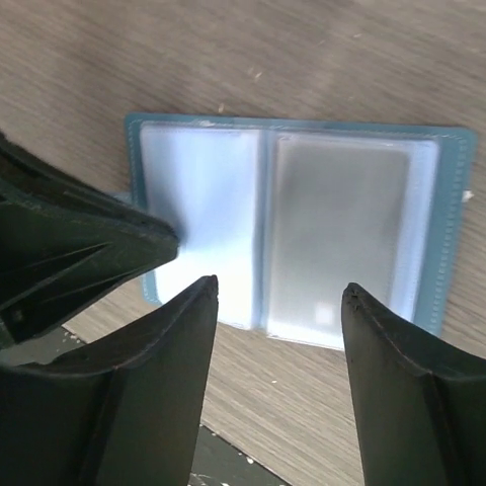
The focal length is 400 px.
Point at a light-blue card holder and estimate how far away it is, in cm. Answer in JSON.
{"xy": [294, 210], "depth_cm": 17.4}
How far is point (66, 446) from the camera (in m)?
0.055
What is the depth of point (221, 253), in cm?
19.1
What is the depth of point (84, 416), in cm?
5.4
